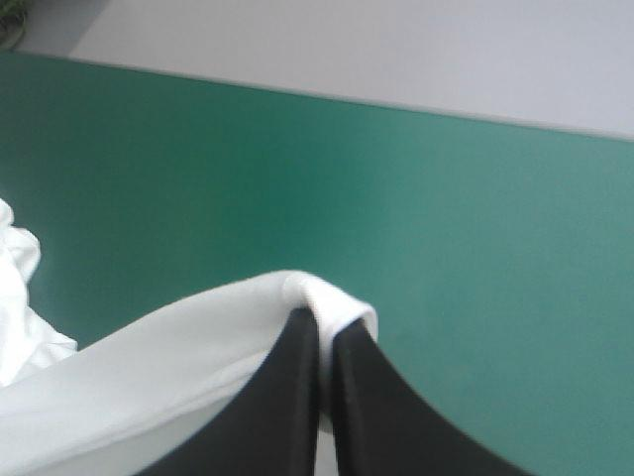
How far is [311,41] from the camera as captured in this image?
1.70 meters

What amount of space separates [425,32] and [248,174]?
1278mm

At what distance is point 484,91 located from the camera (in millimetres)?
1435

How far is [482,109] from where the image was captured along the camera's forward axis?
1.41 meters

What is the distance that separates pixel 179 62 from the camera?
1.79m

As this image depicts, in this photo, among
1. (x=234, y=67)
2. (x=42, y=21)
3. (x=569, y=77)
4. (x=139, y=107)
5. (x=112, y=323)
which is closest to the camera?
(x=112, y=323)

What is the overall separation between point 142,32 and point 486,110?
1340mm

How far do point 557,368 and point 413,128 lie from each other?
10.64 inches

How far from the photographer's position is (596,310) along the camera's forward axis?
0.41 metres

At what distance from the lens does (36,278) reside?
501 millimetres

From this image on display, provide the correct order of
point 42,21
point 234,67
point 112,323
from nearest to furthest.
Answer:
1. point 112,323
2. point 234,67
3. point 42,21

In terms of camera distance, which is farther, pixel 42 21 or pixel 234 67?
pixel 42 21

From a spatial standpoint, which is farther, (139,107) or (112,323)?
(139,107)

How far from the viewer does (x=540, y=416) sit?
374 millimetres

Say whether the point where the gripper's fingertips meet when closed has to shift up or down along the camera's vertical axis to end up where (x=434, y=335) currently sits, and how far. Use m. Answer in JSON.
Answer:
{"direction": "down", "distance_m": 0.070}

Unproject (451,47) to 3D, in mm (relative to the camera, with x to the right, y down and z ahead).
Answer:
(426, -527, 1548)

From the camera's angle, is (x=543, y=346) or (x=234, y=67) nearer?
(x=543, y=346)

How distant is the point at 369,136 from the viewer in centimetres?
53.4

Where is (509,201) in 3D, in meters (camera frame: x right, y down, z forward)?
(0.185, -0.012, 0.469)

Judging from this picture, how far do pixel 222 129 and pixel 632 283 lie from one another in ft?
1.43

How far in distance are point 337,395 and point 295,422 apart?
2.5cm

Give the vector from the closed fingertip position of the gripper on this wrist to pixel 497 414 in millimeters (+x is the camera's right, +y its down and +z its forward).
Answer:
(138, 121, 257)

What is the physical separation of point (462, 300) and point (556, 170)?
6.55 inches

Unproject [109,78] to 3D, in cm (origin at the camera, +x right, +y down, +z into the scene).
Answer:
(-27.3, -18.0, 65.4)

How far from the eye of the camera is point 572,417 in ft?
1.22

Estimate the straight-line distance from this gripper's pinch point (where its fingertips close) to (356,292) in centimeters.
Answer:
32.7

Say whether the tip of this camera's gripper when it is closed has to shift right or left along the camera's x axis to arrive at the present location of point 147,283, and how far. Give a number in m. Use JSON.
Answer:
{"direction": "left", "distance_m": 0.166}
